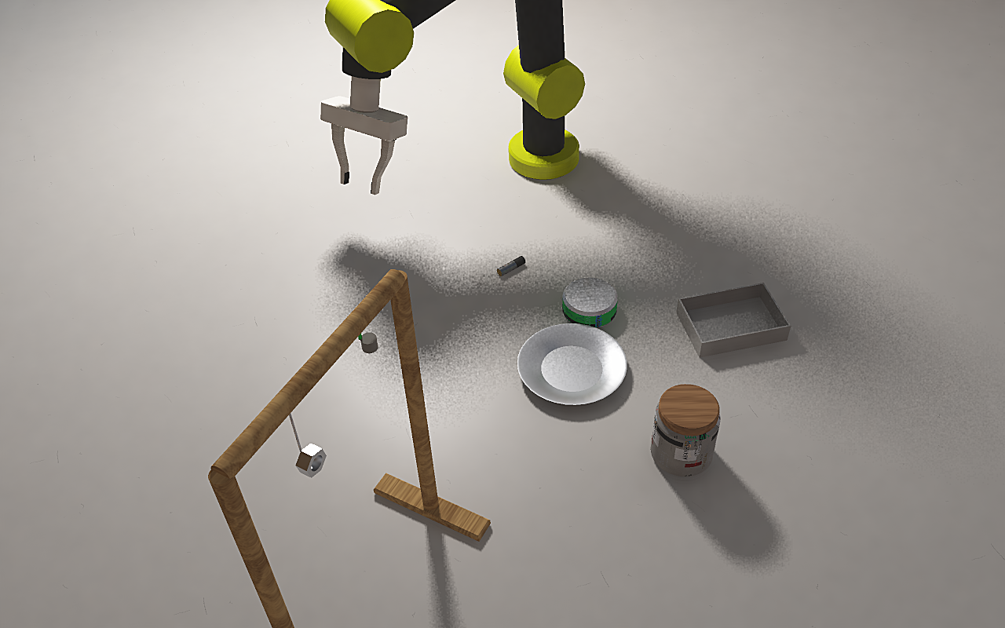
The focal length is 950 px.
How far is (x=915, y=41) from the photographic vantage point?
2.036 m

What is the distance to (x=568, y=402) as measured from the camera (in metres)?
1.336

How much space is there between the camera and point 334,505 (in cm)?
124.5

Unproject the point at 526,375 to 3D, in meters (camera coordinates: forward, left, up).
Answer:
(1.376, -0.035, -0.090)

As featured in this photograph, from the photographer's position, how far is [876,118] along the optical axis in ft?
6.019

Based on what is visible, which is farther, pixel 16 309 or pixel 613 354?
pixel 16 309

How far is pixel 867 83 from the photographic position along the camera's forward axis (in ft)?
6.313

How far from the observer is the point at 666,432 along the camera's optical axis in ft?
3.970

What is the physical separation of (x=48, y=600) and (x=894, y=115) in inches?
65.28

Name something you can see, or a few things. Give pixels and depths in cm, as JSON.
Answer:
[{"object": "cap", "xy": [369, 342], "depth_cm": 91.4}, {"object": "plate", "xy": [571, 363], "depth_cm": 140.4}]

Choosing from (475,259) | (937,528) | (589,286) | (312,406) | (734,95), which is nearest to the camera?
(937,528)

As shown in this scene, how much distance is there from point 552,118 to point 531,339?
0.455m

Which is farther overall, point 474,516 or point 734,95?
point 734,95

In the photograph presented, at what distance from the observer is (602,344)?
4.657ft

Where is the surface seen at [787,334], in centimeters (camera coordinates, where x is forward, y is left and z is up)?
(141.9, -42.6, -3.0)

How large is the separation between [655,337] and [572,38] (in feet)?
3.008

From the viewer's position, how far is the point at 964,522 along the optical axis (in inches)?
47.20

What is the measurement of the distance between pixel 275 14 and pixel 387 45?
2.967 ft
